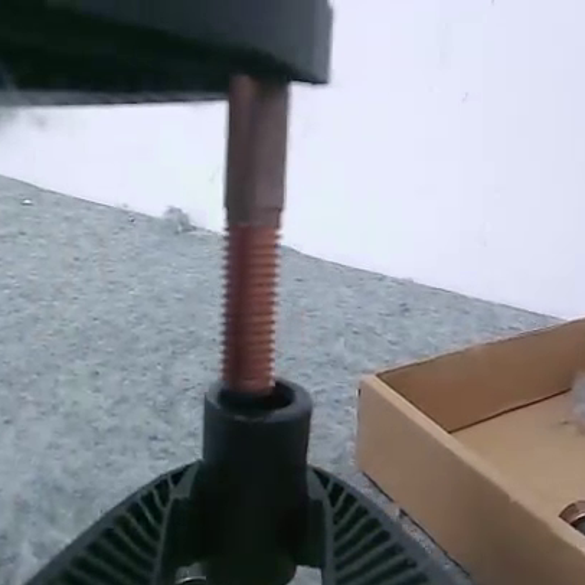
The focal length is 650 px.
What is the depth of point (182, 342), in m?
0.387
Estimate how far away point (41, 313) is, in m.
0.416
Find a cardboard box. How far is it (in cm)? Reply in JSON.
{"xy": [453, 461], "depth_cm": 22.1}
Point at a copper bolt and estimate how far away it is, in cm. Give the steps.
Pixel: (257, 123)
Edge pixels: (247, 392), (259, 81)
Apparent size = √((259 − 247)² + (392 − 81)²) = 311 px
Actual size ≈ 5.1 cm
Distance = focal length × actual size ÷ apparent size = 650 × 5.1 ÷ 311 = 10.7 cm
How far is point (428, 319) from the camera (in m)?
0.439
